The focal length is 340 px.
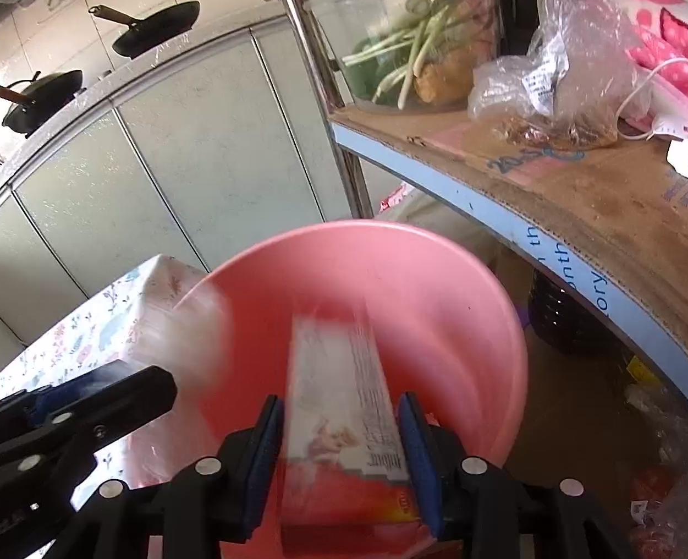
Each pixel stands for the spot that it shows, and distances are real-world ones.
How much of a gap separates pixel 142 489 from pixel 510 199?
0.222 m

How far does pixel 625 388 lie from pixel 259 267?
49.8 centimetres

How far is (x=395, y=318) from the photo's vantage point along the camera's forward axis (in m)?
0.266

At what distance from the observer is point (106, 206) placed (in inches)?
29.65

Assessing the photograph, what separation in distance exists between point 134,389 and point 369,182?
39.84 inches

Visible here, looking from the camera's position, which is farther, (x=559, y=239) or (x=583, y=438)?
(x=583, y=438)

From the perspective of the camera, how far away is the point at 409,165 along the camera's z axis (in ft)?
0.972

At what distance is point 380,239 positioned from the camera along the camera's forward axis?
232 millimetres

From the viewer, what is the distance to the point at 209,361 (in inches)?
8.77

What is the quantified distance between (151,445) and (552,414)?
0.487 metres

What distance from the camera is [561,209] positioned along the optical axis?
0.501 feet

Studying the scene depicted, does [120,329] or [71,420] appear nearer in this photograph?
[71,420]

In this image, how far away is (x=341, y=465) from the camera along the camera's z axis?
0.296 feet

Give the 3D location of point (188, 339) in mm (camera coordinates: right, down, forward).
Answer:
(-108, 40, 216)

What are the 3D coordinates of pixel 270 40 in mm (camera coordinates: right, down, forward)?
(-184, -622, 702)

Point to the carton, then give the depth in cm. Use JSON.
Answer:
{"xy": [345, 425], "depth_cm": 10.2}

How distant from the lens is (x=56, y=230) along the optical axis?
27.78 inches

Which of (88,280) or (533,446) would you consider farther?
(88,280)
